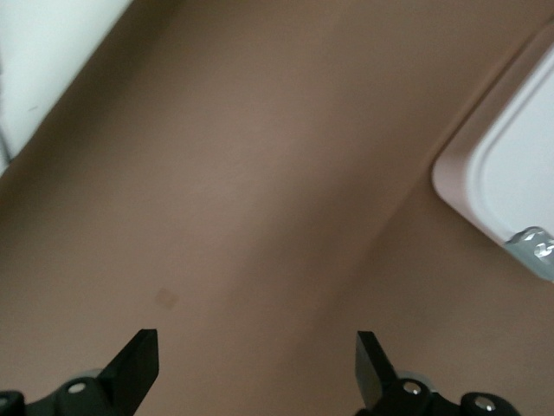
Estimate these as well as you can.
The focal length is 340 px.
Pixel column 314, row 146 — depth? About 0.413 meters.
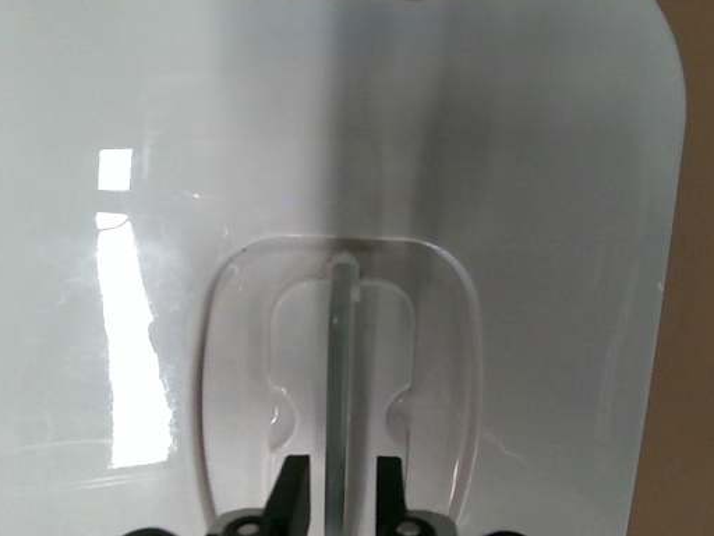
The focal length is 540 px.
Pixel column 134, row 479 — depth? About 0.183 meters.
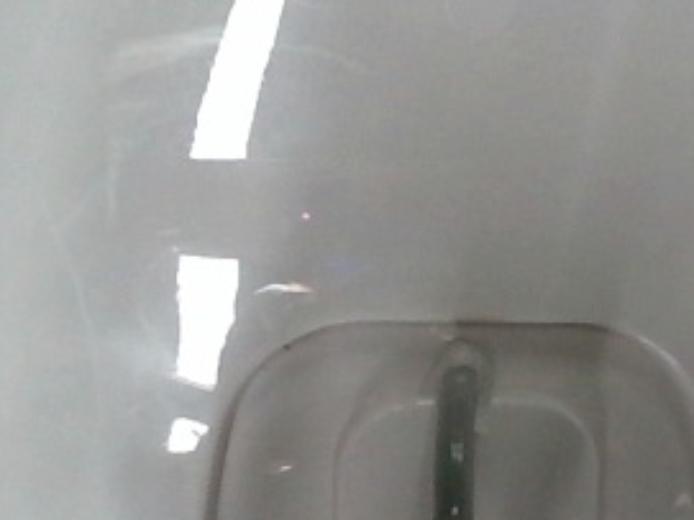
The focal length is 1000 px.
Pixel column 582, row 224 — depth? About 0.187 meters.
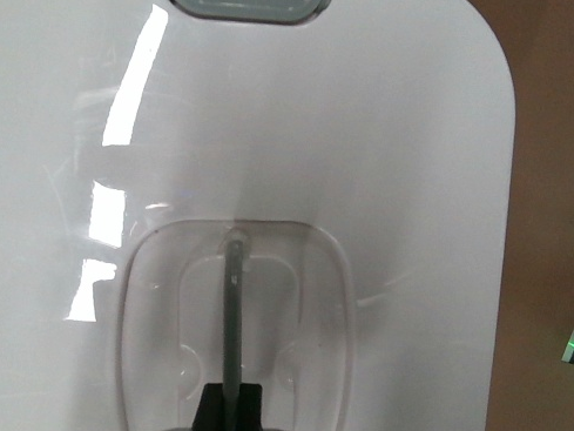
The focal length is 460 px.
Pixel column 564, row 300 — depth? About 0.518 meters.
